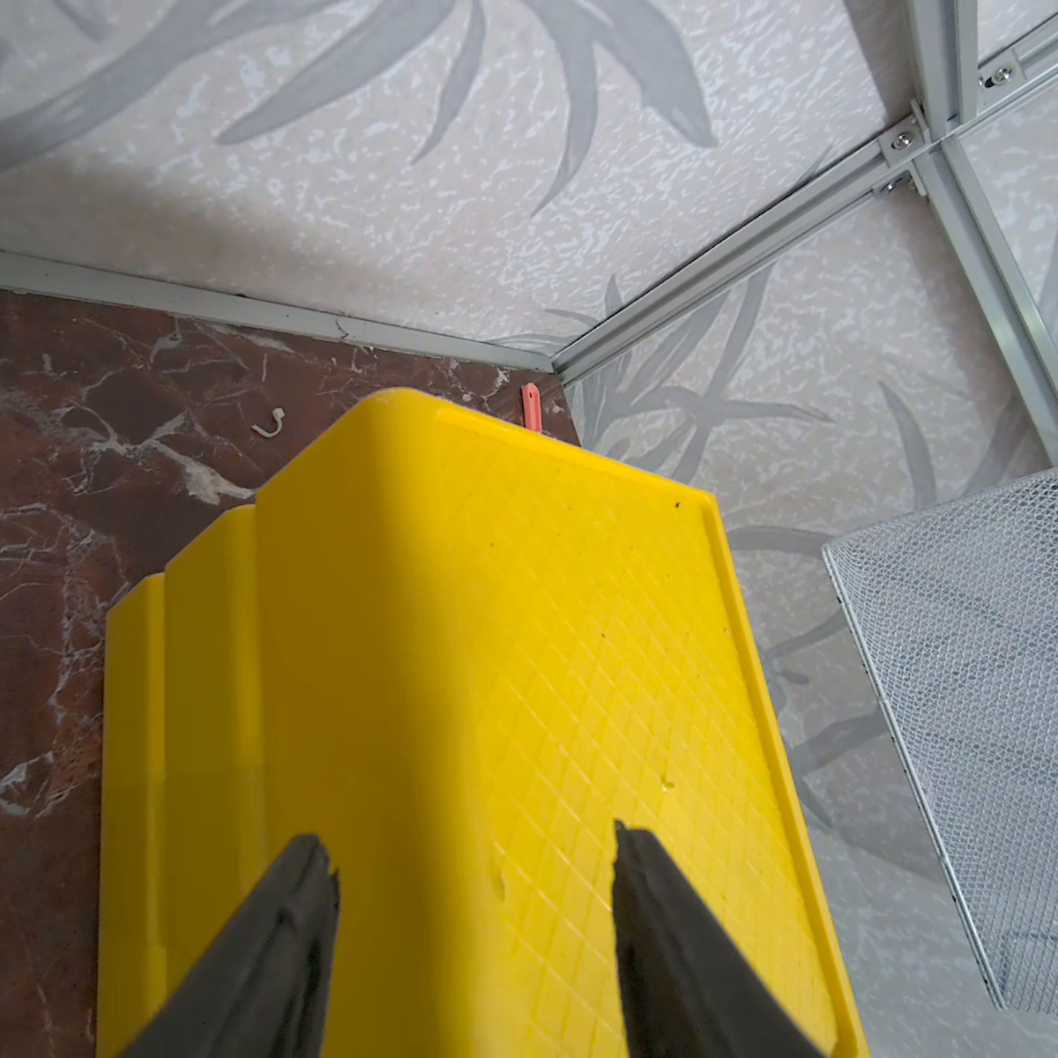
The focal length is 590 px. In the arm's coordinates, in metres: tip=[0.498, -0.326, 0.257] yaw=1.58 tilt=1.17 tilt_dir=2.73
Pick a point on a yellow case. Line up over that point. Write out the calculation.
Yellow case: pixel (454, 655)
Spot straight below the gripper: (68, 881)
Offset right in the picture ≈ 0.006 m
Offset up in the picture ≈ 0.037 m
Picture right, in the arm's axes = (cos(yaw), sin(yaw)) = (cos(1.58), sin(1.58)) = (-0.009, 1.000)
Picture up, in the arm's axes = (-sin(yaw), cos(yaw)) = (-1.000, -0.009)
Move = offset right × picture right + offset up × picture up = 0.006 × (-0.009, 1.000) + 0.037 × (-1.000, -0.009) = (-0.037, 0.006) m
Goal = tip + move = (0.498, -0.326) + (-0.037, 0.006) = (0.461, -0.320) m
Distance to move = √((-0.037)² + 0.006²) = 0.037 m
Lined up to begin with (within 0.02 m)? 0.037 ≥ 0.02, so no
